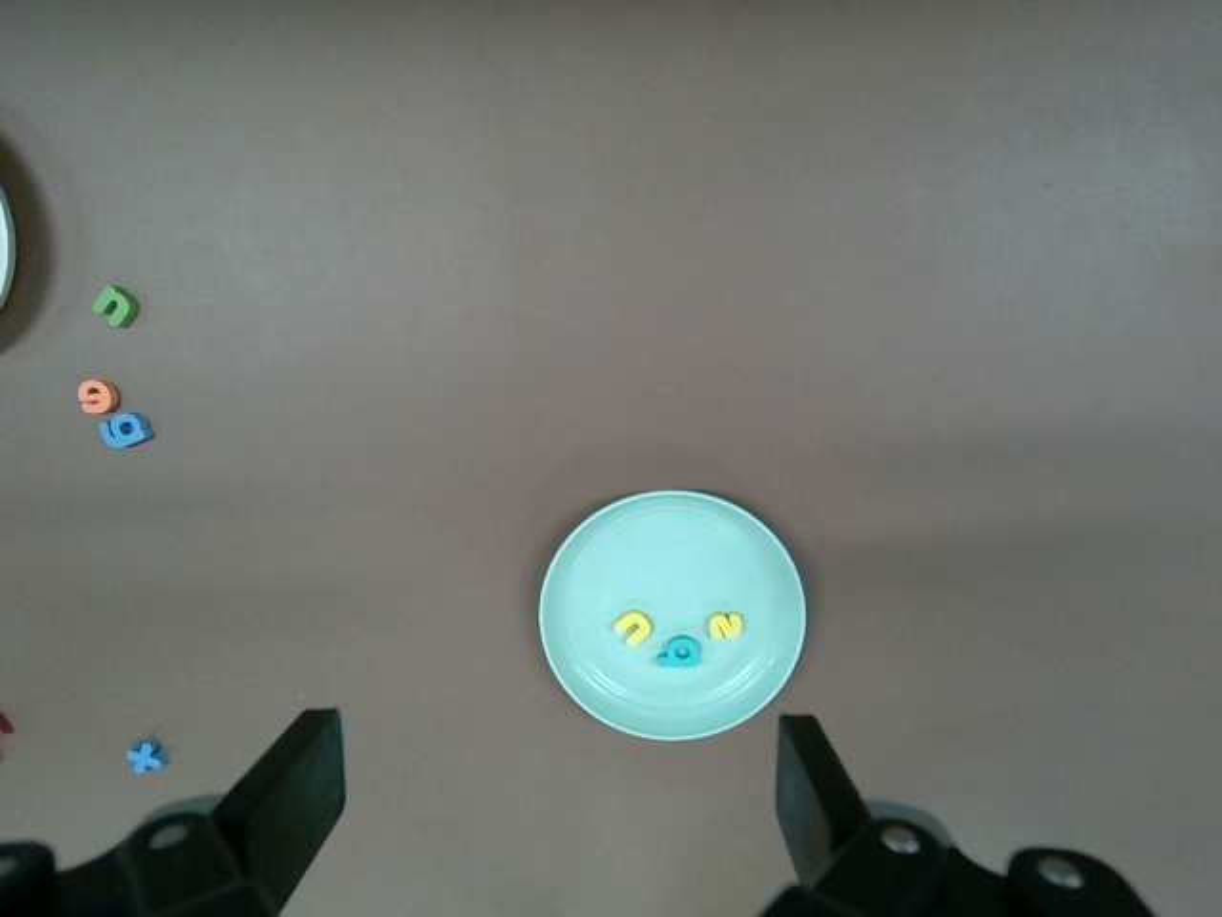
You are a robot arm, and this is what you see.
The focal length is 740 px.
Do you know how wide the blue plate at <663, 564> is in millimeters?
about 198 millimetres
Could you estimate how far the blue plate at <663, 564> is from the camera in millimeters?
about 566 millimetres
